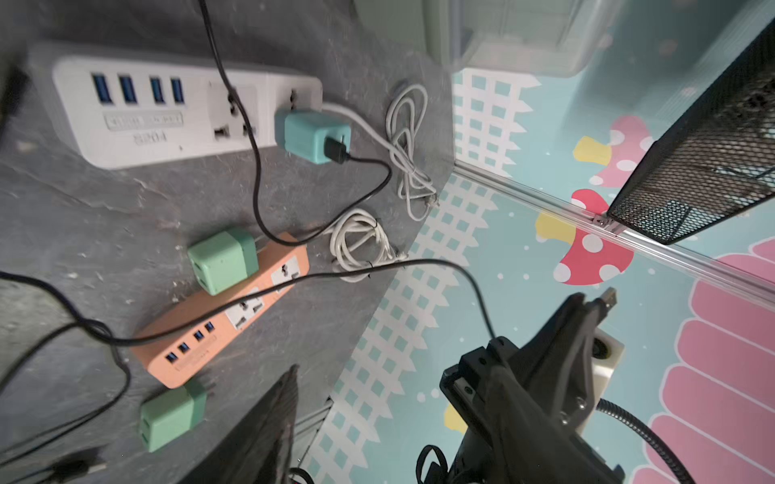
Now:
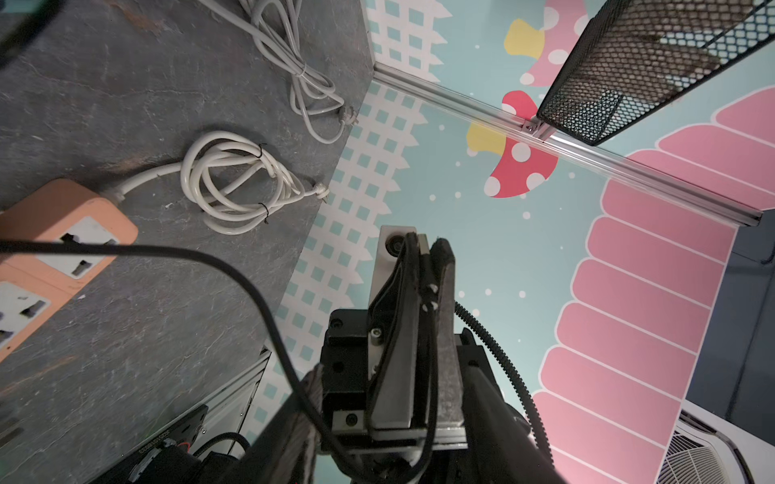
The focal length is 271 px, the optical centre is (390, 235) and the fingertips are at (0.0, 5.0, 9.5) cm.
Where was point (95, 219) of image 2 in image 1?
[297, 257]
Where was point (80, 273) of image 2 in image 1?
[280, 290]
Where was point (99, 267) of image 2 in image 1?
[287, 288]
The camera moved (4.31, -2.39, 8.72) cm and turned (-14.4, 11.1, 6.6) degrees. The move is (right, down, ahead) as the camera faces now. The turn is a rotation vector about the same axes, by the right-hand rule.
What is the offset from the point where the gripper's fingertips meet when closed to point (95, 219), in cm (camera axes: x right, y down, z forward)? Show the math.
Match in image 1: (297, 257)
Lens distortion: small
Without the rotation = (297, 257) rotated by (14.4, -11.1, -6.6) degrees = (232, 202)
Parallax in x = 232 − 95 = 137 px
Pixels from centre = 232 − 390 = -158 px
Depth = (focal length × move right − pixels from centre × move ahead) ÷ parallax = (271 × 4.31 − (-158) × 8.72) ÷ 137 = (1168.01 − (-1377.76)) ÷ 137 = 2545.77 ÷ 137 = 18.6 cm
Right of the camera ≈ -20.4 cm
Down from the camera ≈ -1.0 cm
Offset = (right, down, depth) − fingertips = (-20.4, -1.0, 18.6) − (0.0, 5.0, 9.5) = (-20.4, -6.0, 9.1) cm
Would the fingertips close on that exact spot? no
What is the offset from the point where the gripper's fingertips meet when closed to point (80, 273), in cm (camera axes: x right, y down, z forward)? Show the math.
Match in image 1: (280, 290)
Lens distortion: small
Without the rotation = (280, 290) rotated by (14.4, -11.1, -6.6) degrees = (221, 239)
Parallax in x = 221 − 80 = 141 px
Pixels from centre = 221 − 390 = -169 px
Depth = (focal length × move right − pixels from centre × move ahead) ÷ parallax = (271 × 4.31 − (-169) × 8.72) ÷ 141 = (1168.01 − (-1473.68)) ÷ 141 = 2641.69 ÷ 141 = 18.7 cm
Right of the camera ≈ -21.5 cm
Down from the camera ≈ 2.5 cm
Offset = (right, down, depth) − fingertips = (-21.5, 2.5, 18.7) − (0.0, 5.0, 9.5) = (-21.5, -2.5, 9.2) cm
Would the fingertips close on that exact spot? no
